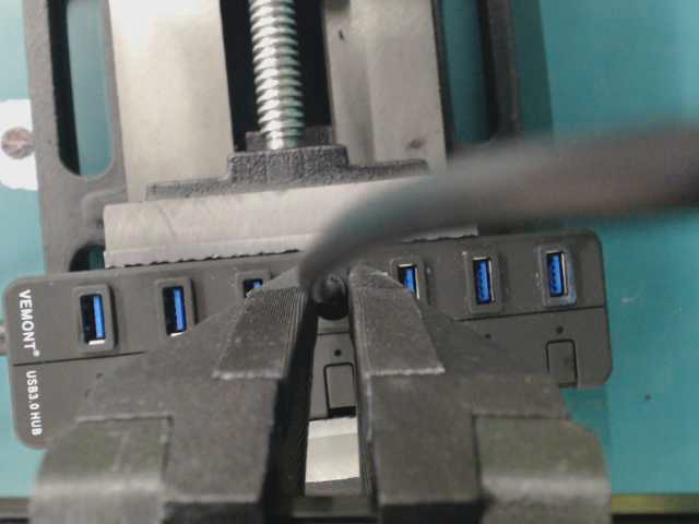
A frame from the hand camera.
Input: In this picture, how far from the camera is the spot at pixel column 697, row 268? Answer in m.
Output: About 0.261 metres.
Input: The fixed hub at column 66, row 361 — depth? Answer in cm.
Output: Maybe 18.6 centimetres.
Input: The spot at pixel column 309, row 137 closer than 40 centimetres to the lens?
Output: Yes
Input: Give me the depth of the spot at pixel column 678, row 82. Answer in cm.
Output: That's 25.9 centimetres.
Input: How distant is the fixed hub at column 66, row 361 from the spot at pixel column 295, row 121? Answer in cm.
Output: approx 8.9 centimetres
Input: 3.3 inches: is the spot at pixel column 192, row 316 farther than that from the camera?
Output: Yes
